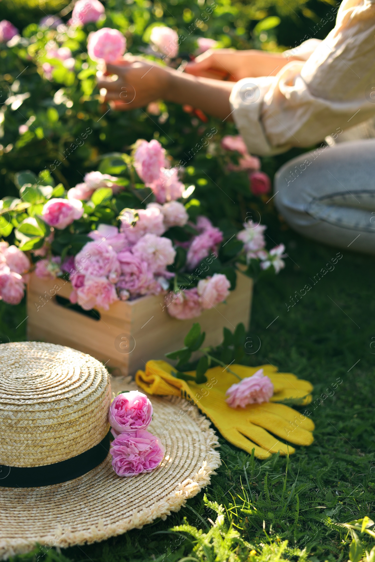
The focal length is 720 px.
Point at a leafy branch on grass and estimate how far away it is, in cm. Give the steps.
Pixel: (207, 352)
Endpoints: (172, 372), (245, 336)
Span in the image = √((245 − 172)² + (372 − 336)²) = 81 px
Actual span ≈ 11.5 cm
Distance = focal length × actual span / span in the image = 720 × 11.5 / 81 = 102.2 cm
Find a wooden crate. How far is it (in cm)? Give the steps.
Pixel: (127, 323)
Endpoints: (27, 323), (248, 322)
Span in the image = √((248 − 27)² + (323 − 322)²) = 221 px
Actual span ≈ 32.8 cm
Distance = focal length × actual span / span in the image = 720 × 32.8 / 221 = 106.9 cm
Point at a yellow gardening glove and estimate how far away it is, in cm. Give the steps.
Pixel: (240, 418)
Endpoints: (137, 372), (312, 428)
Span in the image = √((312 − 137)² + (428 − 372)²) = 184 px
Actual span ≈ 25.3 cm
Distance = focal length × actual span / span in the image = 720 × 25.3 / 184 = 99.0 cm
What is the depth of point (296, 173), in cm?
129.4
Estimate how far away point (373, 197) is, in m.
1.167
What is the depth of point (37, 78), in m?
1.349
